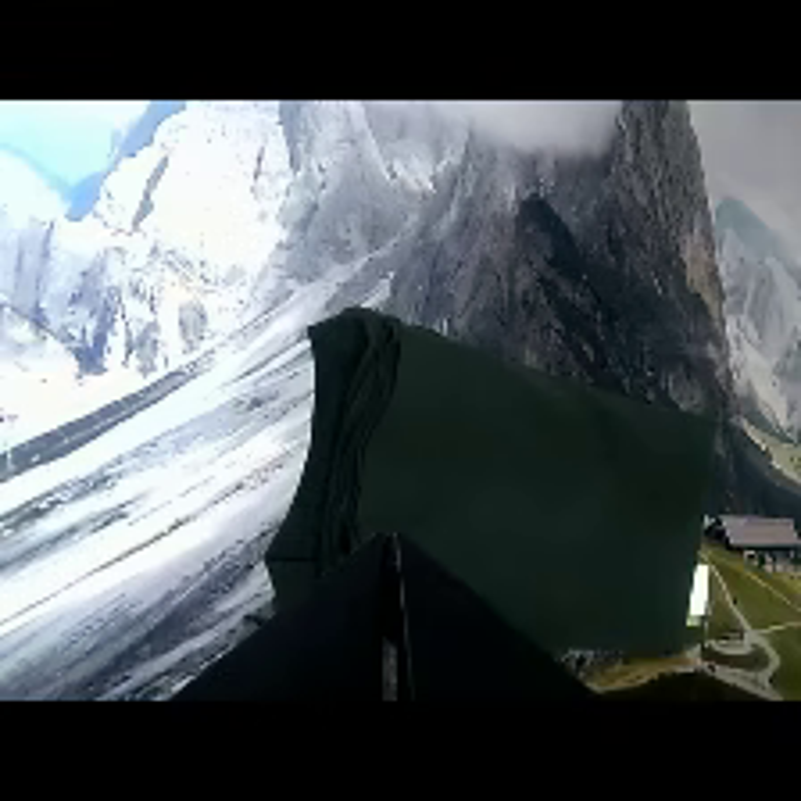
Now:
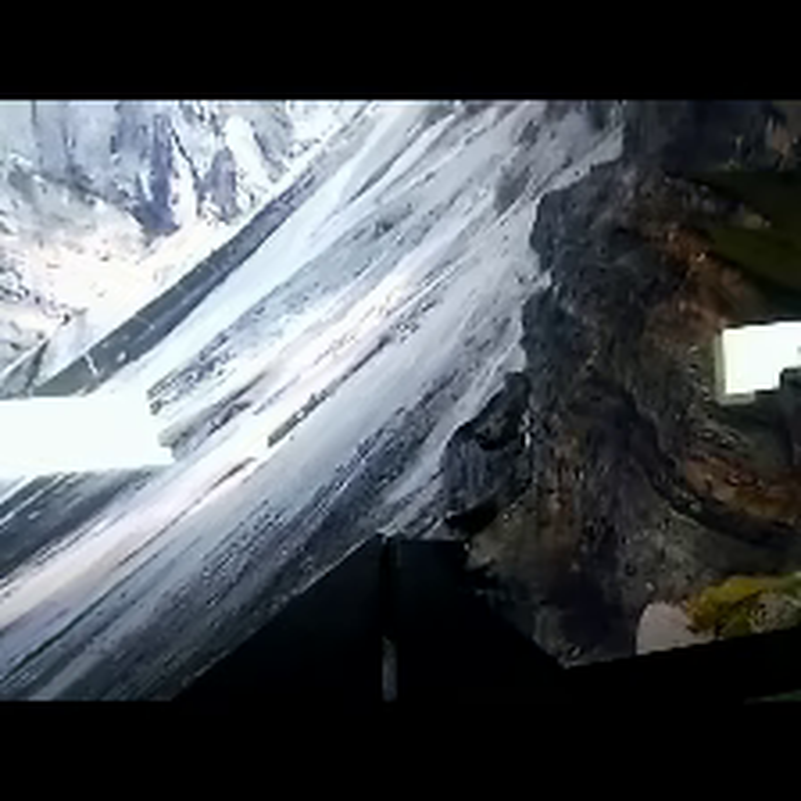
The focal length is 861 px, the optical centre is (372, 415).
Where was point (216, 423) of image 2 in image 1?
[98, 525]
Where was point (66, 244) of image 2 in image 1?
[16, 363]
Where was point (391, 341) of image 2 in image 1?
[244, 487]
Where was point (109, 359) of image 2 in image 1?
[25, 458]
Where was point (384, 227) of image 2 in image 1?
[256, 403]
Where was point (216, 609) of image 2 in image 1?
[60, 679]
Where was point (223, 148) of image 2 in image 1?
[153, 321]
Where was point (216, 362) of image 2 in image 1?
[110, 478]
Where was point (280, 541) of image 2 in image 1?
[126, 629]
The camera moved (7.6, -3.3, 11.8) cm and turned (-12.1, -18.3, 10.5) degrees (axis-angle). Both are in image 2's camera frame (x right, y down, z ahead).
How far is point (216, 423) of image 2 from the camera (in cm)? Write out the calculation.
Match in image 1: (98, 525)
Lens distortion: small
Without the rotation = (98, 525) rotated by (12.1, 18.3, -10.5) degrees = (389, 362)
Parallax in x = 389 − 216 = 173 px
Pixels from centre = 389 − 372 = 17 px
Depth = (focal length × move right − pixels from centre × move ahead) / parallax = (861 × 7.6 − 17 × 11.8) / 173 = (6543.6 − 200.6) / 173 = 6343 / 173 = 36.7 cm
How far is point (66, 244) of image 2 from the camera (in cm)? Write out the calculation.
Match in image 1: (16, 363)
Lens distortion: small
Without the rotation = (16, 363) rotated by (12.1, 18.3, -10.5) degrees = (284, 225)
Parallax in x = 284 − 66 = 218 px
Pixels from centre = 284 − 372 = -88 px
Depth = (focal length × move right − pixels from centre × move ahead) / parallax = (861 × 7.6 − (-88) × 11.8) / 218 = (6543.6 − (-1038.4)) / 218 = 7582 / 218 = 34.8 cm
